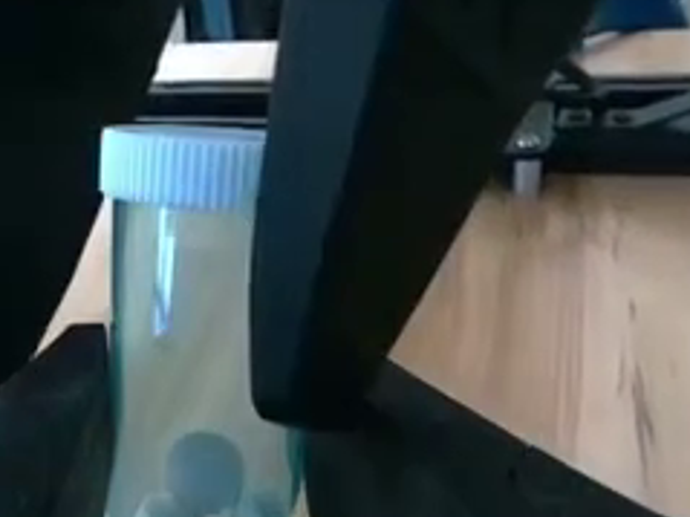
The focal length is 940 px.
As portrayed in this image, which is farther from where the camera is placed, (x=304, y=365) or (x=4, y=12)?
(x=4, y=12)

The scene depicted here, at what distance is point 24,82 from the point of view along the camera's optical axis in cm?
11.9

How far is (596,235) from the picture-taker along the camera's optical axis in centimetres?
44.9

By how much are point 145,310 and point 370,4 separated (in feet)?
0.12

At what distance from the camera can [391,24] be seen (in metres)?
0.07

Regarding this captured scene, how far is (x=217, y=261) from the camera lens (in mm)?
89

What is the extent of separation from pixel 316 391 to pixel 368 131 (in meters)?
0.02

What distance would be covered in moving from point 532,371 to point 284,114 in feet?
1.01

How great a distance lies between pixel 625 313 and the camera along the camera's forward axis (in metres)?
0.40

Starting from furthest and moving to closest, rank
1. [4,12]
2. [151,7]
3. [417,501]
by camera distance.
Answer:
[151,7] → [4,12] → [417,501]

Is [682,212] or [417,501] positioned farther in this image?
[682,212]

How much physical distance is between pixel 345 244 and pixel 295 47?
17mm

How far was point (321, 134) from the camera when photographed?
77mm

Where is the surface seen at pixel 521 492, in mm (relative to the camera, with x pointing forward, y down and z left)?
(73, 17, -12)

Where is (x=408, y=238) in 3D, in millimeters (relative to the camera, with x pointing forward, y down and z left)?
(82, -2, -5)

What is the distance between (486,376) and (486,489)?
30.4 centimetres

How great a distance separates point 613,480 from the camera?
1.076ft

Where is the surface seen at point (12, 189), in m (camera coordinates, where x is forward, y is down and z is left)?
(0.118, -0.009, 0.044)

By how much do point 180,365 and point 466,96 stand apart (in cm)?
3.7

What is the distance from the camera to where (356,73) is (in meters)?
0.08

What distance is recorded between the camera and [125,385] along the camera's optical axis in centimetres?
9.3

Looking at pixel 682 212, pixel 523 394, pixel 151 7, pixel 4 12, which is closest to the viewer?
pixel 4 12
